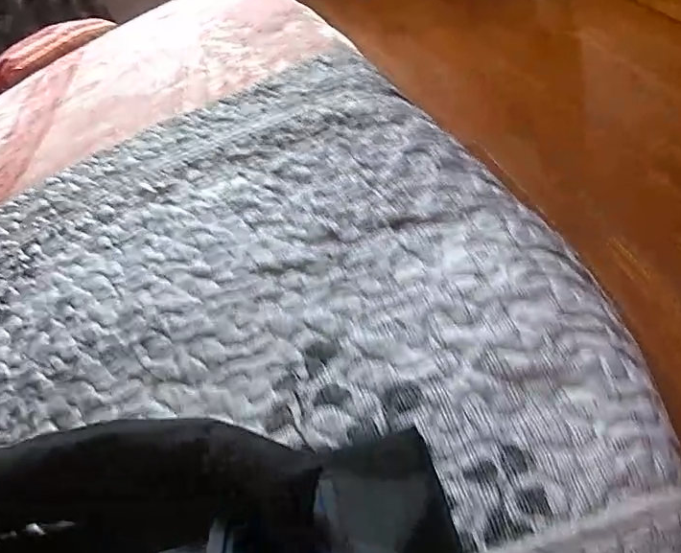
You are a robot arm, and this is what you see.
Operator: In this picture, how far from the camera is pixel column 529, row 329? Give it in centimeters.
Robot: 32.9
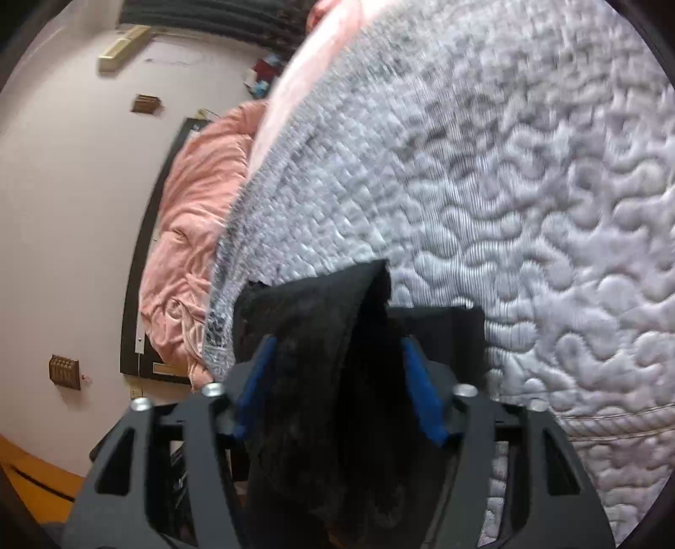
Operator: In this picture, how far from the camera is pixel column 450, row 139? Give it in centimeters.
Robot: 19.3
